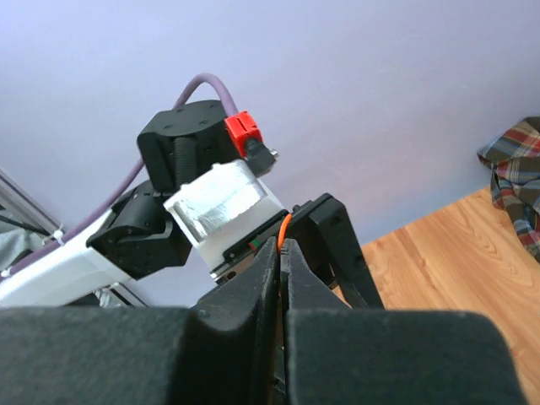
Input: Does the camera see point <225, 246> from a shorter distance than point <72, 87>? Write 1 for yes and 0 for no.
Output: 1
Input: When you look at this photo, can you tell me which of the two, point <229, 67> or point <89, 204>, is positioned farther away from the camera that took it?
Output: point <89, 204>
Input: What is the distance between the camera and point <155, 182>?
Output: 282 mm
